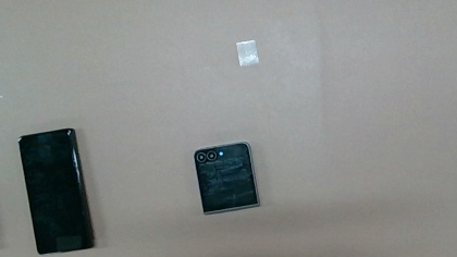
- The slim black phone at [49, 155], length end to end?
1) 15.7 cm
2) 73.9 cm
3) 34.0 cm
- 1)
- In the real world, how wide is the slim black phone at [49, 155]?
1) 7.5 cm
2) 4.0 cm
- 1)
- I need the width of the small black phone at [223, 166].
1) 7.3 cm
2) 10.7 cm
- 1)
